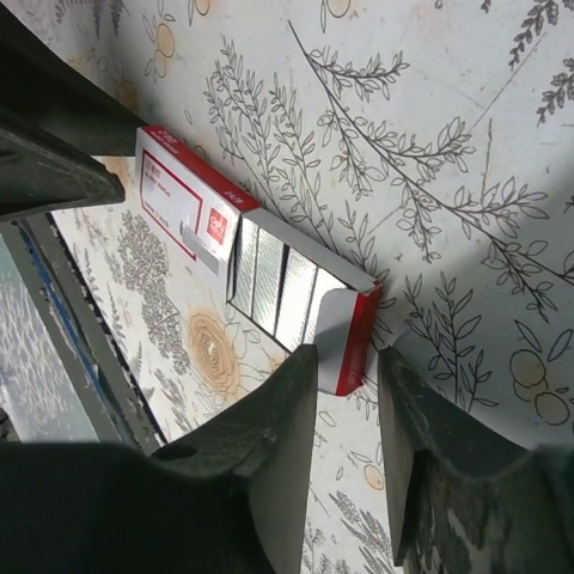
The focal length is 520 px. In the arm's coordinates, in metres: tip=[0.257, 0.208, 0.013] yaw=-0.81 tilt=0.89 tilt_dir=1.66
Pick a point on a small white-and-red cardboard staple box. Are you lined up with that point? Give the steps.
Small white-and-red cardboard staple box: at (301, 292)
Where the gripper would land if it went straight down: (347, 356)
Gap right in the picture ~ -0.019 m
Gap up in the picture ~ 0.015 m
Picture right, in the arm's axes = (cos(yaw), sin(yaw)) = (cos(-0.81), sin(-0.81)) = (0.689, -0.724)
Picture up, in the arm's axes = (-sin(yaw), cos(yaw)) = (0.724, 0.689)
Move = gap right * picture right + gap up * picture up = -0.019 * (0.689, -0.724) + 0.015 * (0.724, 0.689) = (-0.002, 0.024) m
Target = tip + move = (0.257, 0.208) + (-0.002, 0.024) = (0.255, 0.232) m
Length of the move = sqrt((-0.002)**2 + 0.024**2) = 0.024 m
Lined up (within 0.02 m)? 0.024 >= 0.02, so no
